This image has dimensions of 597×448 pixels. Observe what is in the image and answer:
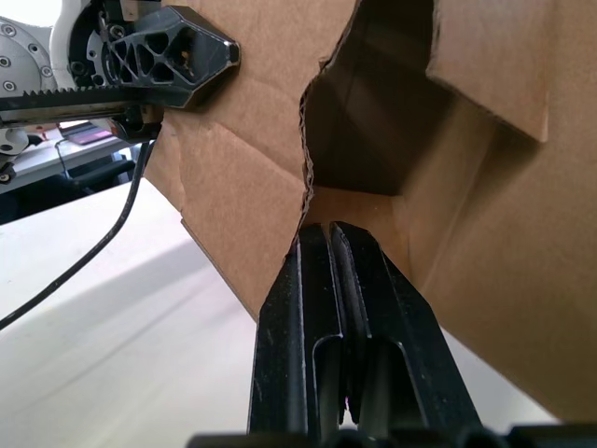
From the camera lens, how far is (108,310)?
337 millimetres

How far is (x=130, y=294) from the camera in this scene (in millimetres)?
352

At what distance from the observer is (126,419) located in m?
0.244

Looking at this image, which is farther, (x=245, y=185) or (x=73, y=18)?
(x=73, y=18)

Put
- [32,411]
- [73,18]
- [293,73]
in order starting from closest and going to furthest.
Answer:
[293,73]
[73,18]
[32,411]

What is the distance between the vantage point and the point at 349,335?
0.208 feet

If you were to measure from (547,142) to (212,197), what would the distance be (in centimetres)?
9.0

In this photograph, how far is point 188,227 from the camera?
0.428 feet

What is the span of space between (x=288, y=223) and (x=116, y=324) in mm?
295

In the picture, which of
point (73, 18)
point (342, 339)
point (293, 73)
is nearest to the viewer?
point (342, 339)

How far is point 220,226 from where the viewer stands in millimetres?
114

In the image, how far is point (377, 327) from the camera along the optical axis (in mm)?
60

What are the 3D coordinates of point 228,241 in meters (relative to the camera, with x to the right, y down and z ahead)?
(-0.021, 0.006, 0.111)

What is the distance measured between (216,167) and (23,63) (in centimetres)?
14.2

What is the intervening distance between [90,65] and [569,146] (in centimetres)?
18.7

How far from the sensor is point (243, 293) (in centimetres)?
10.5

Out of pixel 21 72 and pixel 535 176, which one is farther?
pixel 21 72

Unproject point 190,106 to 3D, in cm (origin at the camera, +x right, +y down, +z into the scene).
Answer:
(-3.7, -3.9, 12.3)

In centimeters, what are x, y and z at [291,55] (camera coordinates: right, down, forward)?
(-0.2, -3.9, 8.6)

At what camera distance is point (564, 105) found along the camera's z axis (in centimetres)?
6.9

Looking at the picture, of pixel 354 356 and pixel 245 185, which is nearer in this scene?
pixel 354 356

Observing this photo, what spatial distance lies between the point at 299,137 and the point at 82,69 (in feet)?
0.459
